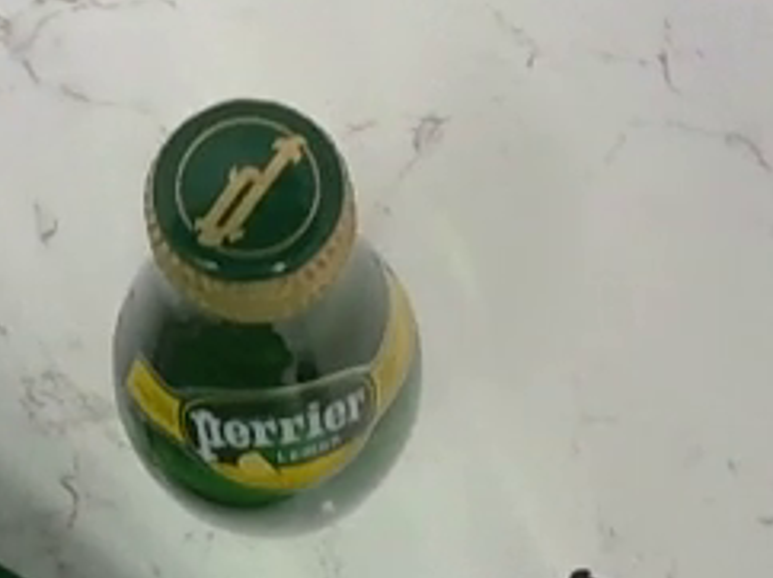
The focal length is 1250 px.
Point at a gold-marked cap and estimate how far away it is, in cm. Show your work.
Position in the image: (250, 199)
Edge pixels: (250, 100), (250, 320)
Size in pixels = 320 - 100 = 220 px
True size: about 2.9 cm
Depth = focal length * true size / size in pixels = 1250 * 2.9 / 220 = 16.5 cm
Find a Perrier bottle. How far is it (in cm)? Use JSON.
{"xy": [257, 381], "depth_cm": 20.2}
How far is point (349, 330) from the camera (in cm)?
20.4
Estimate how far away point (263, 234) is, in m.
0.160
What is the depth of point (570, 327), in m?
0.347
